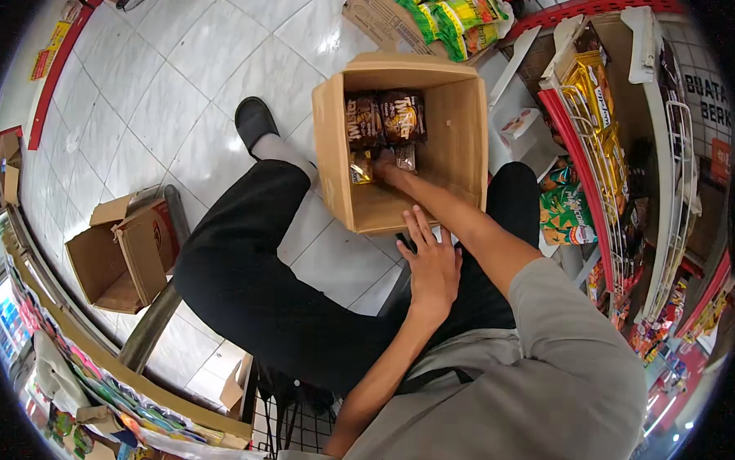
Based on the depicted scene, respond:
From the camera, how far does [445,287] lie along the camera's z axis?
1.163 ft

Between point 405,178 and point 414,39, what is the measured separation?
361 millimetres

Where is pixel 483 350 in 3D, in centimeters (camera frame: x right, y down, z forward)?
(21.7, 22.5, 39.6)

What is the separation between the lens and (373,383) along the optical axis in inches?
14.02

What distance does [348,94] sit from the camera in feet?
1.904

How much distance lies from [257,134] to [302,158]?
0.165 metres

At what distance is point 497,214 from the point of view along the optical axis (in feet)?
2.062

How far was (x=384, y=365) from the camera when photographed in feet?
1.162

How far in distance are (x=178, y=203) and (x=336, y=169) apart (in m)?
0.664

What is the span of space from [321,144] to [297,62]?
437mm

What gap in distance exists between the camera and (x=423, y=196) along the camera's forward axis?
0.473m

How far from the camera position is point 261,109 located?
26.49 inches

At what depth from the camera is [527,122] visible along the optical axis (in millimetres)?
606

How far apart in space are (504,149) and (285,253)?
0.826 metres

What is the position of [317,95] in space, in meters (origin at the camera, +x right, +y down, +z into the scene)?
(-0.094, -0.250, 0.418)

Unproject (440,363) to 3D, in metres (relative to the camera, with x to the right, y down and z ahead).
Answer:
(0.131, 0.241, 0.394)

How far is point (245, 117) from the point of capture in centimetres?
67.3
